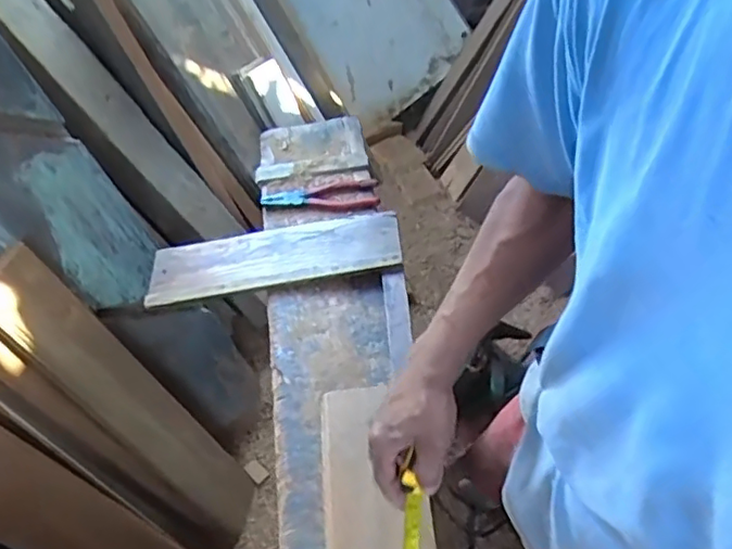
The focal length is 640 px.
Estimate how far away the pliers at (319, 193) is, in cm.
107.0
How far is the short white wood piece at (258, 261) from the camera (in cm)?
101.0
